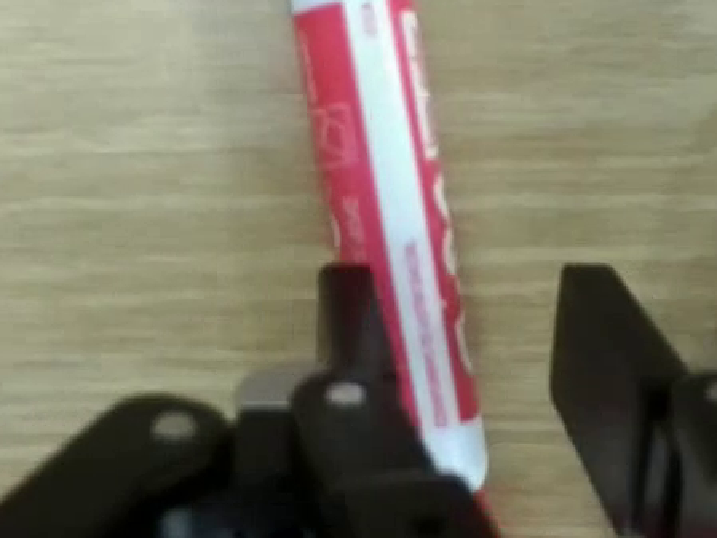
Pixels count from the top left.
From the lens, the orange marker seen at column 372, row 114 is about 0.170 meters away.
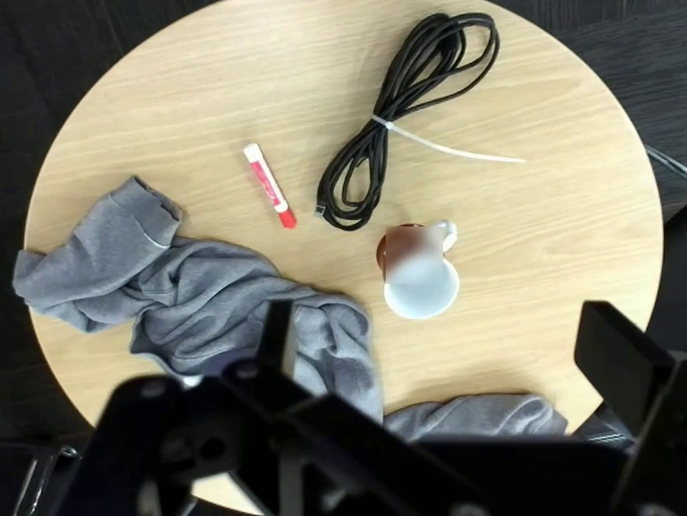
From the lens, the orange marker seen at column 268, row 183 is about 0.657 meters away.
